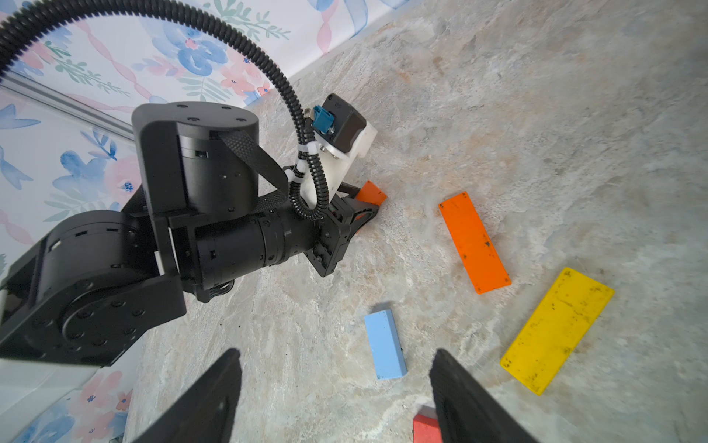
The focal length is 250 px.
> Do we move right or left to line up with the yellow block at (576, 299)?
Right
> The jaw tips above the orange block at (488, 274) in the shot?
No
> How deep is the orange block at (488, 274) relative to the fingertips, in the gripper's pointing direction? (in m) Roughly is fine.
~0.12m
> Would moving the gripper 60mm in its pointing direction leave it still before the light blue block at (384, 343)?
Yes
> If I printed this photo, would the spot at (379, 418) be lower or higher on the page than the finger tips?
Lower
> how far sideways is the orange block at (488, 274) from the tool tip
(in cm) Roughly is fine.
Right by 13cm
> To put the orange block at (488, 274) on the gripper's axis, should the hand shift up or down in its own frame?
Down
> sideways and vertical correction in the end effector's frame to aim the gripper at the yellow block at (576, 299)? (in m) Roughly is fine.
Right by 0.18m / down by 0.05m
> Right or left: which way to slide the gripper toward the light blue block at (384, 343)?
Right
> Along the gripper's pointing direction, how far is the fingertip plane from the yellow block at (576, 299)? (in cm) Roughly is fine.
~8cm
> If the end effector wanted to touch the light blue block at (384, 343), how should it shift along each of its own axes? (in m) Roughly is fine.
Right by 0.05m / down by 0.14m / forward by 0.12m
